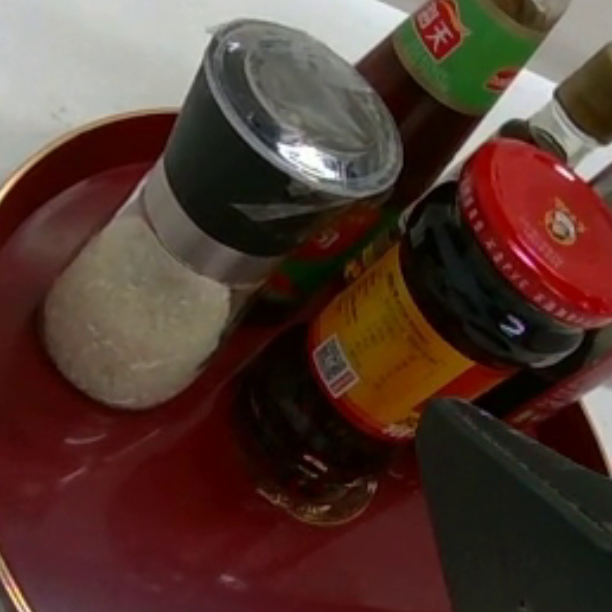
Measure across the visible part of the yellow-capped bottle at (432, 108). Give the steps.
Actual size ≈ 4.3 cm
Edge pixels: (369, 55), (467, 137)
Size in the image = √((467 − 369)² + (137 − 55)²) = 128 px
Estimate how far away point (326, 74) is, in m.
0.261
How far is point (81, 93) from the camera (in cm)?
41.8
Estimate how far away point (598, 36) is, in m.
0.691
